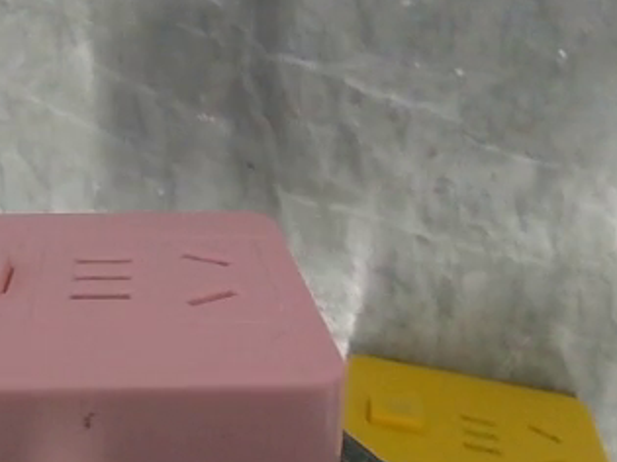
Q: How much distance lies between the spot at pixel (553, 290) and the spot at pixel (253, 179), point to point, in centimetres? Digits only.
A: 7.7
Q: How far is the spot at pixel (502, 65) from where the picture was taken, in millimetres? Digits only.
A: 203
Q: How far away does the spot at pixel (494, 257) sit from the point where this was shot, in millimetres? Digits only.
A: 216
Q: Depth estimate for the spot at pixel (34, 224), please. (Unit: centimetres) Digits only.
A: 12.4
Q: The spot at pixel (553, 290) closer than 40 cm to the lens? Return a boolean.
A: true
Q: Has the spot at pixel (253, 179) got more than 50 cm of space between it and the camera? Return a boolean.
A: false
